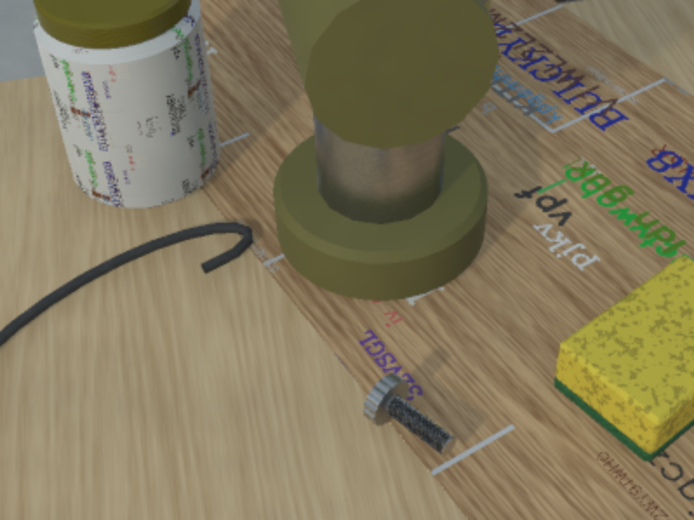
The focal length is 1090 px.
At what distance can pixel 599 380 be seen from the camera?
0.481 meters

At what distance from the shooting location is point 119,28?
0.520 meters

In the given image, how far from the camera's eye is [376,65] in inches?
17.95

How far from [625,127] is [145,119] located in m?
0.282

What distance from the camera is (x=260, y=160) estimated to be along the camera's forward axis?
2.077ft

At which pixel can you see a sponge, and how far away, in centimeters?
(665, 355), 48.6 centimeters

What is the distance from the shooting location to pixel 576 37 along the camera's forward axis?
2.329 feet

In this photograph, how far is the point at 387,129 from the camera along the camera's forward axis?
1.582 feet

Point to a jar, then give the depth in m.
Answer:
(127, 73), 0.536 m

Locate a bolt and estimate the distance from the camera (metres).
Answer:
(404, 413), 0.487 metres

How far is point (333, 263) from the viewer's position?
0.538 metres

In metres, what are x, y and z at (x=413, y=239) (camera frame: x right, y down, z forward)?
(0.032, -0.010, 0.536)

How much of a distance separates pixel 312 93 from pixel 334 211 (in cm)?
10.3

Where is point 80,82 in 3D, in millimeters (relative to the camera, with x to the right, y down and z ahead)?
(-133, -89, 541)

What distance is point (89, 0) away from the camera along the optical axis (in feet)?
1.750
